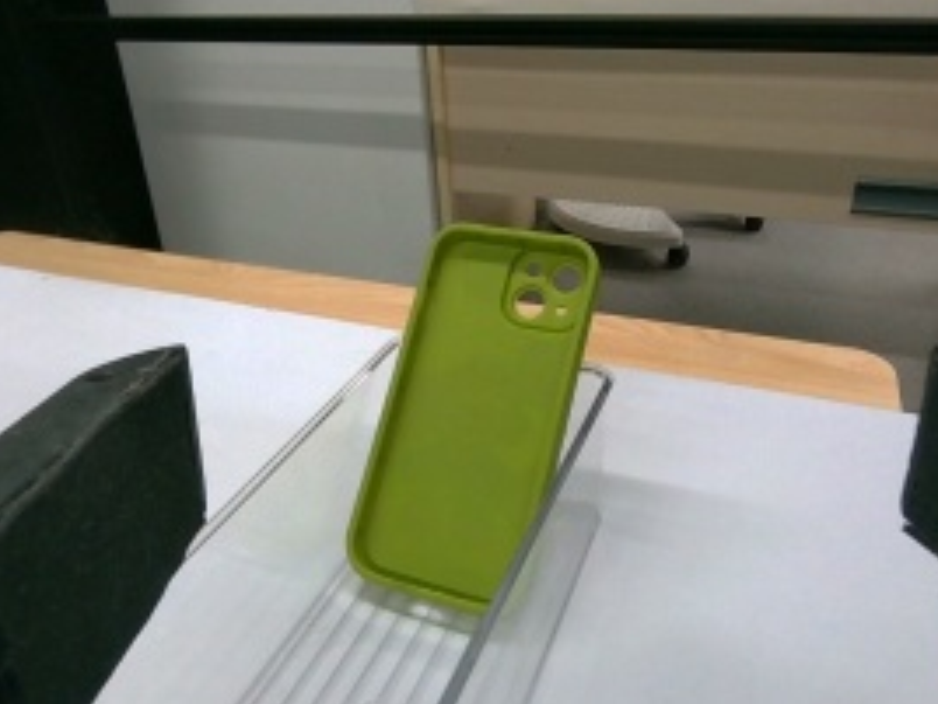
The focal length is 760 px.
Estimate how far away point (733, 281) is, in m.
1.919
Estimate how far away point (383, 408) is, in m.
0.326
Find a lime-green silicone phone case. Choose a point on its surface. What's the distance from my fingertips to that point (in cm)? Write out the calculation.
Where the fingertips would meet: at (545, 369), depth ~ 11.2 cm
Lime-green silicone phone case: at (474, 415), depth ~ 31.0 cm
Ahead = object depth - fingertip depth = 31.0 - 11.2 = 19.8 cm
Right of the fingertips ~ -1.3 cm
Down from the fingertips ~ 3.0 cm
Total distance = sqrt(ahead**2 + right**2 + down**2) = sqrt(19.8**2 + (-1.3)**2 + 3.0**2) = 20.1 cm
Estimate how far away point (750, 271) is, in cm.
196.8
